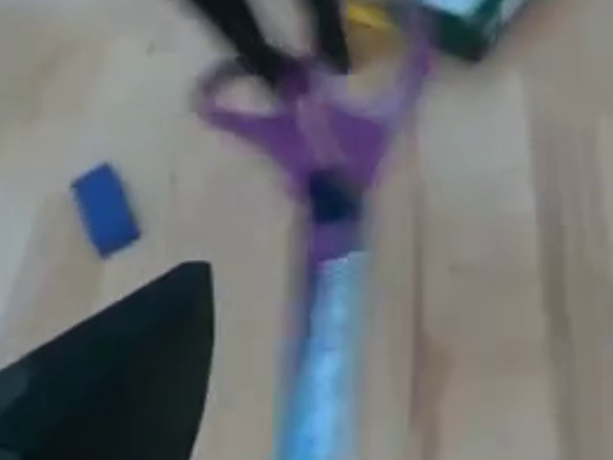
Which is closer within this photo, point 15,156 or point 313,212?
point 313,212

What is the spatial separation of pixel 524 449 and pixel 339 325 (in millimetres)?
122

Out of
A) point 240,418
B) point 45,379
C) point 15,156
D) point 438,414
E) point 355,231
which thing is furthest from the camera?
point 15,156

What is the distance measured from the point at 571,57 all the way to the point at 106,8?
0.283 m

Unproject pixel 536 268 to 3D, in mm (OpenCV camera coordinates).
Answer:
(84, 14, 274)

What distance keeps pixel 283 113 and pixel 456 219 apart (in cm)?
11.6

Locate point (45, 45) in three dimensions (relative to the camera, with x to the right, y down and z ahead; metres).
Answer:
(-0.156, -0.112, 0.459)

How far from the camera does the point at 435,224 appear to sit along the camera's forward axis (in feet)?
0.979

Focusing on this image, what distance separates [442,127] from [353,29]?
8.6 centimetres

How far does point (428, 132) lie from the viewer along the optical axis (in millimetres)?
325

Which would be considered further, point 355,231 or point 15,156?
point 15,156

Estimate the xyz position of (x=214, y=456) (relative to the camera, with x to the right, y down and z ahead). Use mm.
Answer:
(-32, 80, 279)

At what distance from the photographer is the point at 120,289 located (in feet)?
1.101

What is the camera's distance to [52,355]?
8.0cm

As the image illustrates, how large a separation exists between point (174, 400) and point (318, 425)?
0.174 feet

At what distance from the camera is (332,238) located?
165 millimetres

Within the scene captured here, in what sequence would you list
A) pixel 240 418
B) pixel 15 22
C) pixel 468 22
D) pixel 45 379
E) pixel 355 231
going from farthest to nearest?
1. pixel 15 22
2. pixel 468 22
3. pixel 240 418
4. pixel 355 231
5. pixel 45 379

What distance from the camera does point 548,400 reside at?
0.816 ft

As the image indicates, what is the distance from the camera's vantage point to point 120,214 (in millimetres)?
353

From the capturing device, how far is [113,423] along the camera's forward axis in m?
0.077

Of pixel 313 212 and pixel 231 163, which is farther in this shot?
pixel 231 163

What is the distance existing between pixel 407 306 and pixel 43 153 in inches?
8.74

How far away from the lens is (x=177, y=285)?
0.100 m
